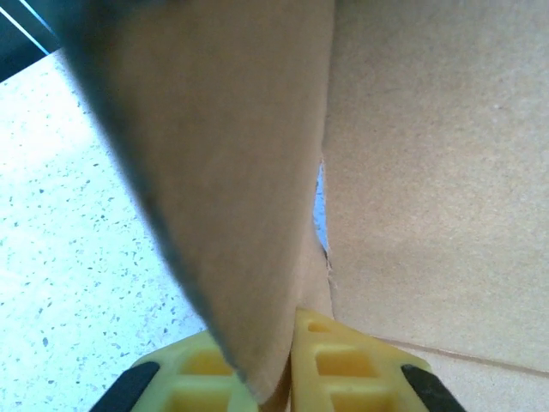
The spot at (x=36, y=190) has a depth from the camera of 238 mm.
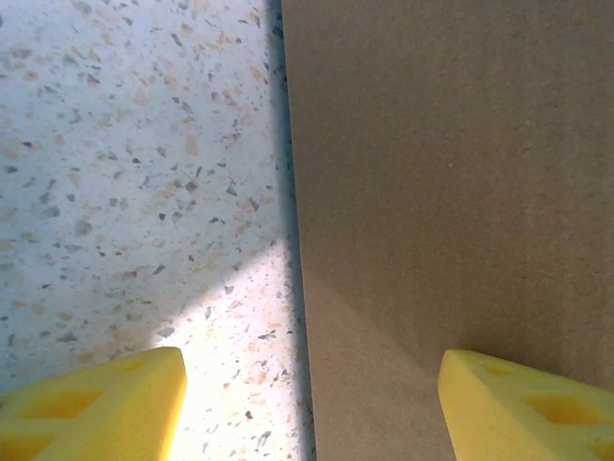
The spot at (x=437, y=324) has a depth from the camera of 96 mm.
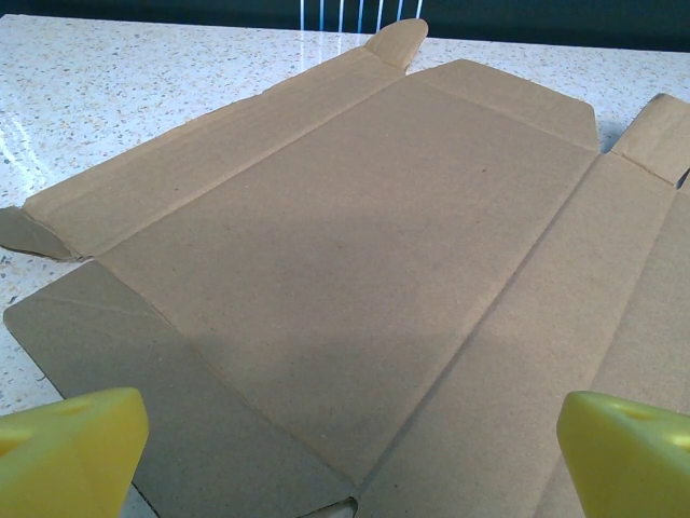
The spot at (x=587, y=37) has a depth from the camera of 426 mm.
